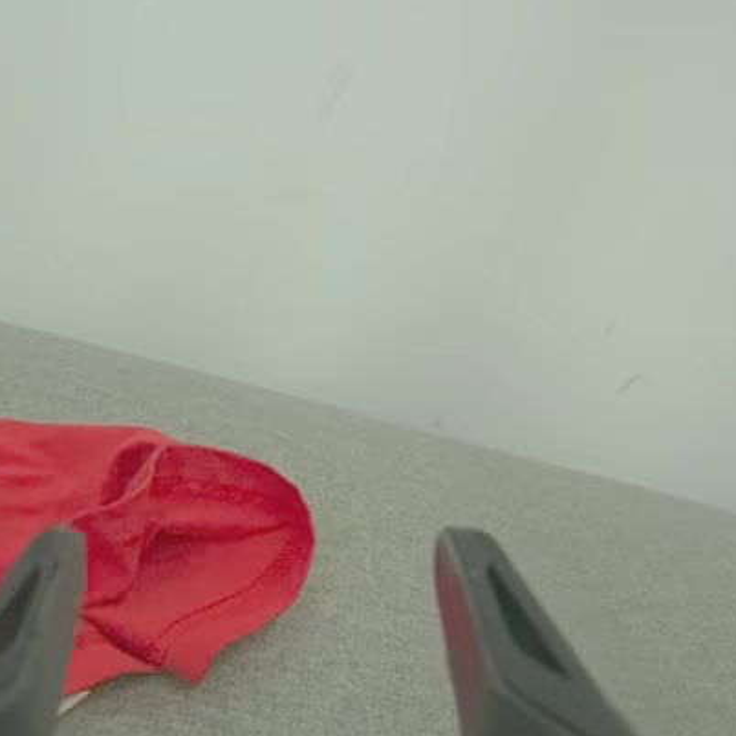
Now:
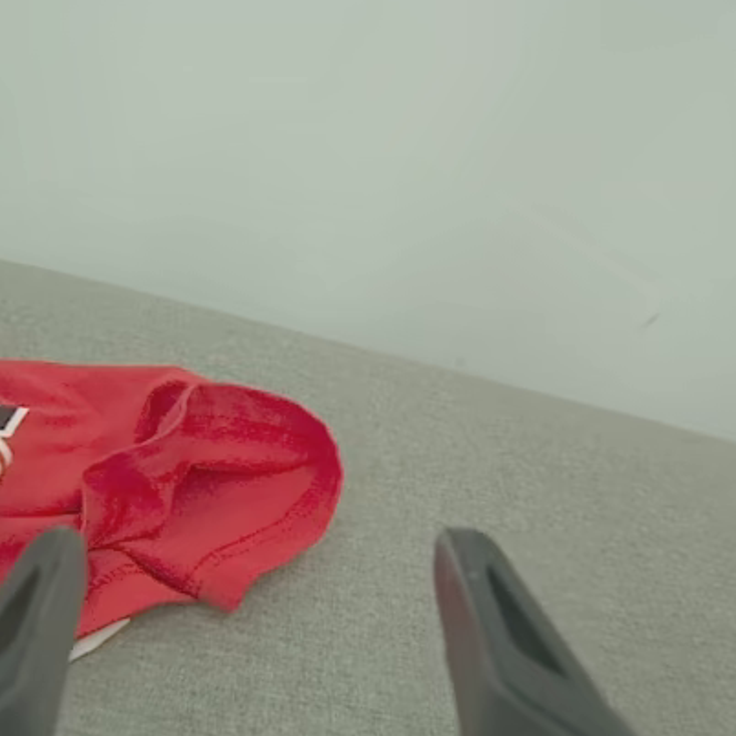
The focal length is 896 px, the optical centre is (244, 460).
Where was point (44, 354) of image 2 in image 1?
[13, 412]
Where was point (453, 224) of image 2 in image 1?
[428, 288]
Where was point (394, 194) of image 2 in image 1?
[370, 258]
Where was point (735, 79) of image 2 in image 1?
[704, 151]
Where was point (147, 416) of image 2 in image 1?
[114, 477]
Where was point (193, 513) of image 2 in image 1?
[158, 579]
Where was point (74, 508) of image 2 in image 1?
hidden
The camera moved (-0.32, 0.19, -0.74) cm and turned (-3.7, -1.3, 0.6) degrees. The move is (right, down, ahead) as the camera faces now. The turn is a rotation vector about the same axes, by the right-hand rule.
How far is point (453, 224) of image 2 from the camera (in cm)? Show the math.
Match in image 1: (428, 288)
Lens distortion: small
With the camera's turn undone = (428, 288) rotated by (3.7, 1.3, -0.6) degrees = (450, 224)
Shift in x = 450 - 453 = -3 px, too small to triangulate
Depth: about 59.0 cm
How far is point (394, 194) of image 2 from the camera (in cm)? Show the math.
Match in image 1: (370, 258)
Lens distortion: small
With the camera's turn undone = (370, 258) rotated by (3.7, 1.3, -0.6) degrees = (391, 194)
Shift in x = 391 - 394 = -3 px, too small to triangulate
Depth: about 58.0 cm
